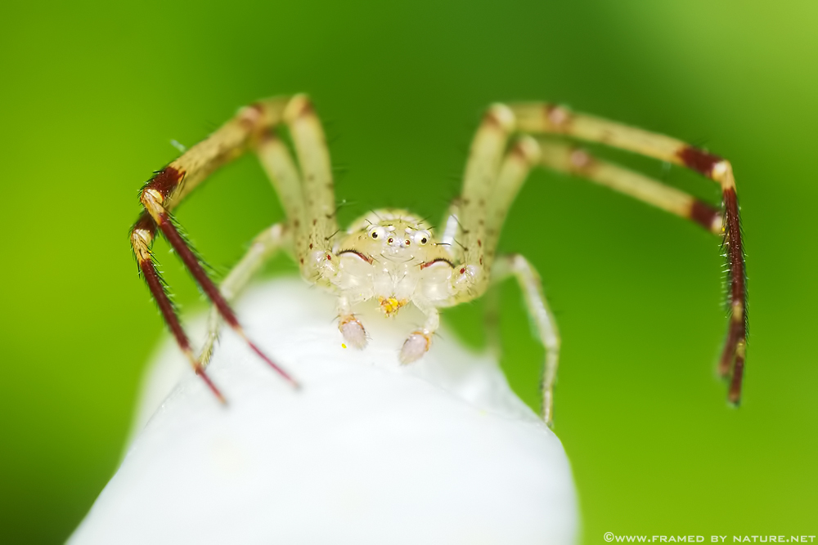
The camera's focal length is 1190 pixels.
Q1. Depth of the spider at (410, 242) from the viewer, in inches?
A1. around 0.9 inches

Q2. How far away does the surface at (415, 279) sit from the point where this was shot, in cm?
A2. around 2.2 centimeters

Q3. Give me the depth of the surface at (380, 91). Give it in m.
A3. around 0.027 meters

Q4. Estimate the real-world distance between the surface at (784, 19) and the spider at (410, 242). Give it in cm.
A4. around 0.8 centimeters

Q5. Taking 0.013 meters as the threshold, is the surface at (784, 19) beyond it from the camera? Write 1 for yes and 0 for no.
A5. 1

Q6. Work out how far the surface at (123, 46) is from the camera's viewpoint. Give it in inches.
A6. around 1.0 inches

